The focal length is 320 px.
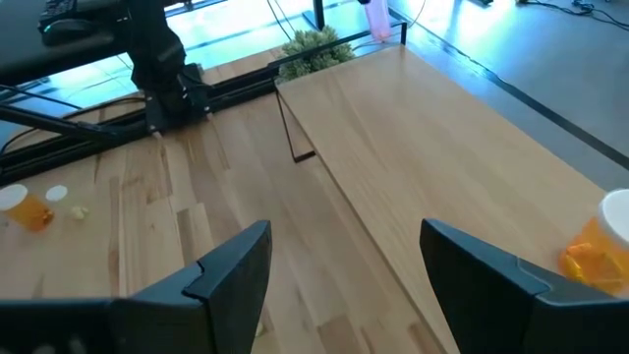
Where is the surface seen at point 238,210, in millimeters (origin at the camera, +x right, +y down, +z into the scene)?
(-125, 50, 480)

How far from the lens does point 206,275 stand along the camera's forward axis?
6.6cm

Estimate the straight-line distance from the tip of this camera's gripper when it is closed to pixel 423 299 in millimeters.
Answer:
152

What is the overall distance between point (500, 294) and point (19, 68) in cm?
106.9

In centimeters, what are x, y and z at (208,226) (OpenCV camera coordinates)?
(-16.5, 7.2, 46.7)

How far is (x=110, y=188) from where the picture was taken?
539 millimetres

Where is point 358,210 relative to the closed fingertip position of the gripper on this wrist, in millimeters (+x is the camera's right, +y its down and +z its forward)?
(22, 11, 175)

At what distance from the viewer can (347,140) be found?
344 millimetres

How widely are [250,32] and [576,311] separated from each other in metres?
2.911

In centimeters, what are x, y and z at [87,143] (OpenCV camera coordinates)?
(-44.6, -6.6, 60.1)

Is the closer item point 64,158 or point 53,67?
point 64,158

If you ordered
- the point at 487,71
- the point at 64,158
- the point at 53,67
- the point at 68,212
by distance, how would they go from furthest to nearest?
the point at 487,71 > the point at 53,67 > the point at 64,158 > the point at 68,212

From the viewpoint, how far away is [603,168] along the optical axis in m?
1.447

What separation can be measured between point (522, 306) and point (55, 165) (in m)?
0.753

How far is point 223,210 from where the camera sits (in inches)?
19.00

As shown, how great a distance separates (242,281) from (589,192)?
313 millimetres

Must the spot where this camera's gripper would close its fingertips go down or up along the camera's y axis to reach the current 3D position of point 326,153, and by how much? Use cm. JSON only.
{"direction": "up", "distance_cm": 4.4}

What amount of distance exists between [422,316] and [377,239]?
0.066 metres

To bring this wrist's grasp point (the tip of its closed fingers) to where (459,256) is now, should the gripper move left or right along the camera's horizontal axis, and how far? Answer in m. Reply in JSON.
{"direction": "right", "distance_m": 0.025}

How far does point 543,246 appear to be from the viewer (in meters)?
0.244

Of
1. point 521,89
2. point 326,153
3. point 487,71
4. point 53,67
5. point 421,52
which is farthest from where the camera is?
point 421,52

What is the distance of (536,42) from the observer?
2150 millimetres

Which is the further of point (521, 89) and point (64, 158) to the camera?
point (521, 89)

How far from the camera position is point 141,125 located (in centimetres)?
61.0

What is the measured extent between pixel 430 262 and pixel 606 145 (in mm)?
1978

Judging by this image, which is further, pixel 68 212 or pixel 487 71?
pixel 487 71

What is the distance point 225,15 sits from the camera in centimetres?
287.0
